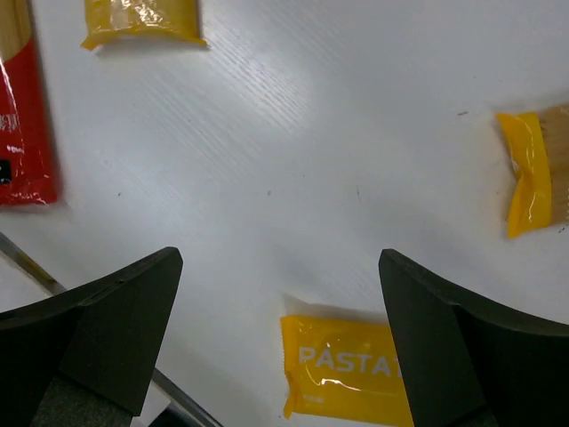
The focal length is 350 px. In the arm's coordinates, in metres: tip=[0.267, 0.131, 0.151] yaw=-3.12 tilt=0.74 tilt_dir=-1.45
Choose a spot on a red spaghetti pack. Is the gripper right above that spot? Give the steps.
Red spaghetti pack: pixel (27, 160)
Where the gripper would land: (302, 211)
Gap right in the image ≈ -0.223 m
Gap up in the image ≈ 0.041 m
Image right, in the arm's axes = (cos(yaw), sin(yaw)) = (cos(-3.12), sin(-3.12)) = (-1.000, -0.022)
Image up, in the arm's axes = (-sin(yaw), cos(yaw)) = (0.022, -1.000)
Move = gap right · image right + gap up · image up = -0.223 · (-1.000, -0.022) + 0.041 · (0.022, -1.000) = (0.224, -0.036) m
Goal = tip + move = (0.267, 0.131) + (0.224, -0.036) = (0.491, 0.095) m
Distance to move = √(0.224² + (-0.036)²) = 0.227 m
Lined up (within 0.02 m)? 0.227 ≥ 0.02, so no
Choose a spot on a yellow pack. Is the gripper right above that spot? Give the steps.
Yellow pack: pixel (113, 20)
Where the gripper would land: (302, 211)
Gap right in the image ≈ -0.136 m
Gap up in the image ≈ 0.142 m
Image right, in the arm's axes = (cos(yaw), sin(yaw)) = (cos(-3.12), sin(-3.12)) = (-1.000, -0.022)
Image up, in the arm's axes = (-sin(yaw), cos(yaw)) = (0.022, -1.000)
Move = gap right · image right + gap up · image up = -0.136 · (-1.000, -0.022) + 0.142 · (0.022, -1.000) = (0.139, -0.139) m
Goal = tip + move = (0.267, 0.131) + (0.139, -0.139) = (0.406, -0.008) m
Distance to move = √(0.139² + (-0.139)²) = 0.197 m
Lined up (within 0.02 m)? 0.197 ≥ 0.02, so no
